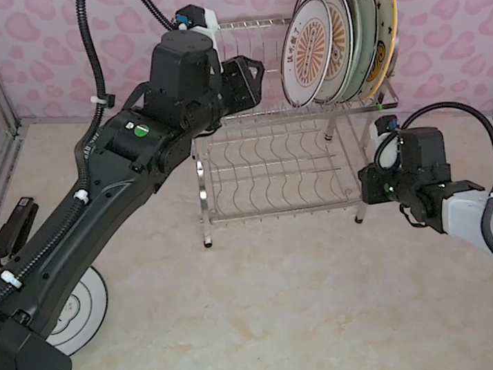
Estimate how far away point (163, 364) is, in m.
0.871
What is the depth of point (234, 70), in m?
0.646
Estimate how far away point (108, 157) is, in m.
0.525
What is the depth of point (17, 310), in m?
0.441
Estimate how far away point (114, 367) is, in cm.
86.9
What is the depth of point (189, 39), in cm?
56.5
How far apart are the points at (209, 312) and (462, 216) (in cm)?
47.3
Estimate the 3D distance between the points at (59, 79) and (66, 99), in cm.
6.4
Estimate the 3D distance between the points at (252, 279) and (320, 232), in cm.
17.2
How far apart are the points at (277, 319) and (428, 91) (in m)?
0.656
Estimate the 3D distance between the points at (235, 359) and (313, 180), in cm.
38.1
